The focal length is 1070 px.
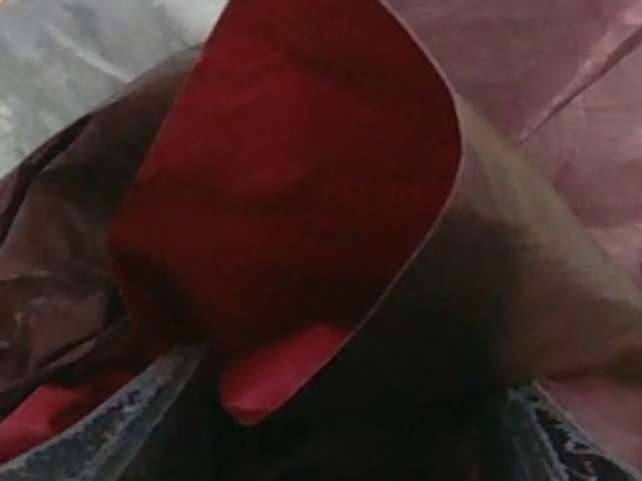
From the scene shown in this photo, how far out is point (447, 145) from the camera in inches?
4.97

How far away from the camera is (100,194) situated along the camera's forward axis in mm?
152

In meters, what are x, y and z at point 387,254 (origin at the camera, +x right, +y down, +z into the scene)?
(0.009, 0.002, 0.135)

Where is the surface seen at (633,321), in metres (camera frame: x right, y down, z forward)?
(0.041, 0.011, 0.138)

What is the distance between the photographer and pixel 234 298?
0.462ft

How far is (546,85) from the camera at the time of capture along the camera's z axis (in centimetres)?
13.7

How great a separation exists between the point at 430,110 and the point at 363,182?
12 mm

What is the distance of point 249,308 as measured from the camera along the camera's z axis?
142mm

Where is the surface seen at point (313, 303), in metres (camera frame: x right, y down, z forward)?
(-0.001, 0.008, 0.140)

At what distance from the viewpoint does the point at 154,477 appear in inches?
4.65

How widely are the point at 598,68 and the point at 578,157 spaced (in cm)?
1.2

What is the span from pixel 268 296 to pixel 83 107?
0.049 meters

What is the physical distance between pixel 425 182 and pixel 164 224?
1.32 inches

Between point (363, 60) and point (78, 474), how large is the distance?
5.6 cm

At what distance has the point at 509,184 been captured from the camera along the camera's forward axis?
0.399 ft

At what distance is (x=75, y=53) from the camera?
166mm

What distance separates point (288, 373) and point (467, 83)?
0.045 metres

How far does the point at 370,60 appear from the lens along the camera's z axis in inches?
4.91
